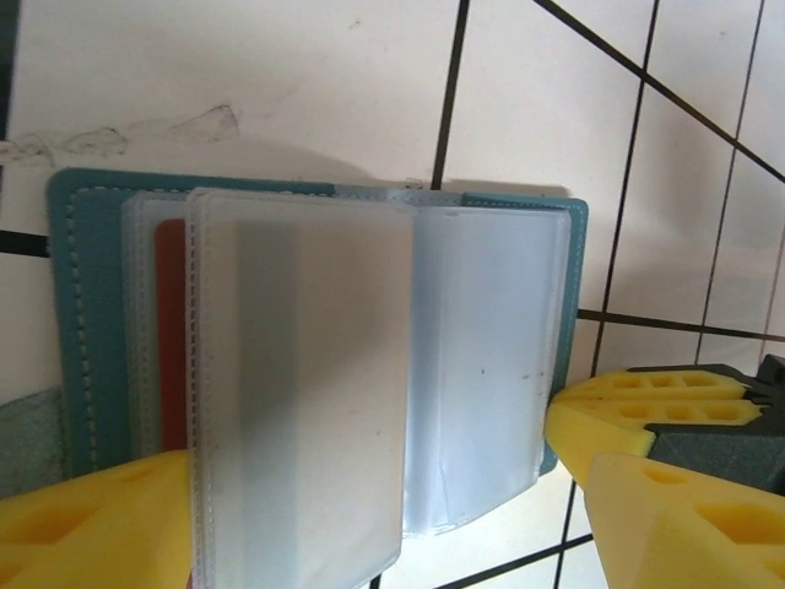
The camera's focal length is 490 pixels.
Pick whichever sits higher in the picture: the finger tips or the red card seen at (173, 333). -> The red card seen at (173, 333).
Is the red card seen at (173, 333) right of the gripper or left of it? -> Left.
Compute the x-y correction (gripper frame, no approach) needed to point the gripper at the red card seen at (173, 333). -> Left by 4.3 centimetres / up by 2.5 centimetres.
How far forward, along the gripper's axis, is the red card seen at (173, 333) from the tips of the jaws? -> 1.1 centimetres.
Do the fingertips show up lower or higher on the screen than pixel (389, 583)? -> Higher.
